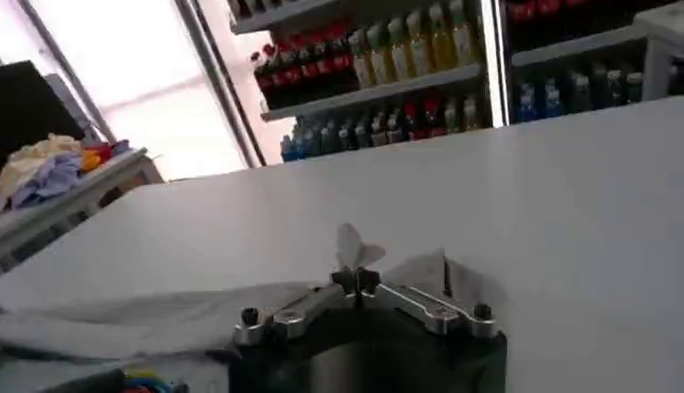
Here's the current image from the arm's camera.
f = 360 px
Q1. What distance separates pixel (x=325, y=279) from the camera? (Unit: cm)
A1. Somewhere near 36.2 centimeters.

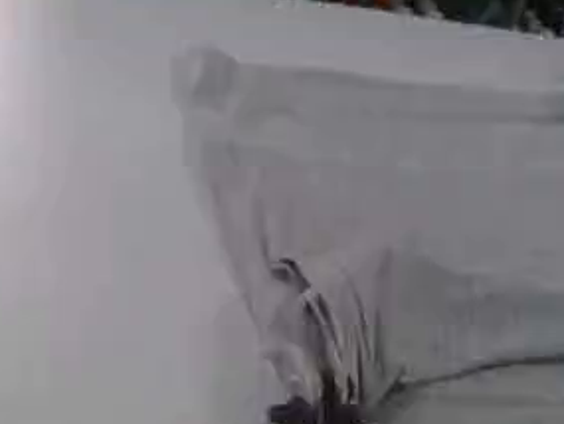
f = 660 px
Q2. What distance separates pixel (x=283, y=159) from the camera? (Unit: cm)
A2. Somewhere near 36.4 centimeters.

